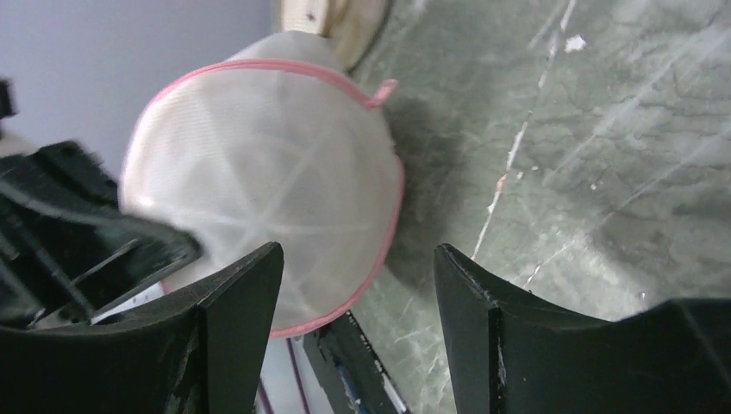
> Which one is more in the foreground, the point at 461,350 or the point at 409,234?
the point at 461,350
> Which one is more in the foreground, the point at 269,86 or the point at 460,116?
the point at 269,86
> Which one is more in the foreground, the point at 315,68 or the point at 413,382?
the point at 315,68
